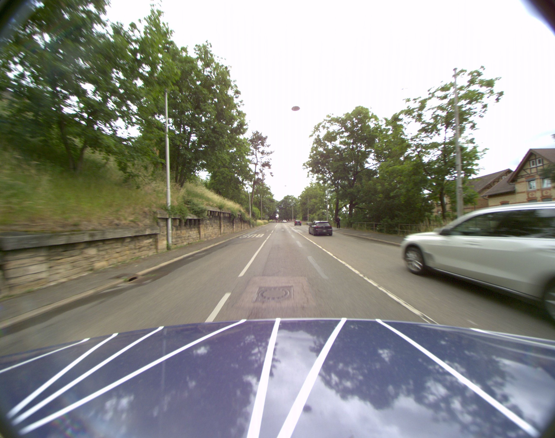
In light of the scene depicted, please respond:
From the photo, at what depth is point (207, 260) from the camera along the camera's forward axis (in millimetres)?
8894

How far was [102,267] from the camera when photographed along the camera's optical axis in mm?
6355

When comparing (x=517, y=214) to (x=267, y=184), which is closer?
(x=517, y=214)

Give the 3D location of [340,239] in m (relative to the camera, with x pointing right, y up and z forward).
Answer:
(5.45, -1.59, 17.03)

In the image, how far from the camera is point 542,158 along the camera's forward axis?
77.0ft

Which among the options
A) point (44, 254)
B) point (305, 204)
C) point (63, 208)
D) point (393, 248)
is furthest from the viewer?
point (305, 204)

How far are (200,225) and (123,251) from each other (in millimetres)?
7023

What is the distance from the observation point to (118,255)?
7.03 m

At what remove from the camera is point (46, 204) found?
5.64m

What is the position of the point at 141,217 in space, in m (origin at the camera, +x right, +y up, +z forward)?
(-5.86, 0.16, 8.36)

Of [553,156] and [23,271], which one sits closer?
[23,271]

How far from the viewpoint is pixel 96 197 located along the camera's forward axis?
739cm

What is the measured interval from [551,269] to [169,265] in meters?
9.56

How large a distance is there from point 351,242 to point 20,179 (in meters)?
16.0

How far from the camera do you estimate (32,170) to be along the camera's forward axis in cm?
711

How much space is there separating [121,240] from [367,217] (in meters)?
20.6

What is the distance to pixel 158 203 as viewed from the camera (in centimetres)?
1036

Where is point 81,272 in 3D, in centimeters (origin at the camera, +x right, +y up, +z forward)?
(-574, -149, 567)

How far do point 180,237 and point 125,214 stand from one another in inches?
161

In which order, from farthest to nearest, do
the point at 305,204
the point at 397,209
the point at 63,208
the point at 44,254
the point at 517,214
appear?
the point at 305,204, the point at 517,214, the point at 397,209, the point at 63,208, the point at 44,254

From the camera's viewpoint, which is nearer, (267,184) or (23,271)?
(23,271)

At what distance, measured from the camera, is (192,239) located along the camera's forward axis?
513 inches

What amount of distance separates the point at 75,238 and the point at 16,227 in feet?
3.38
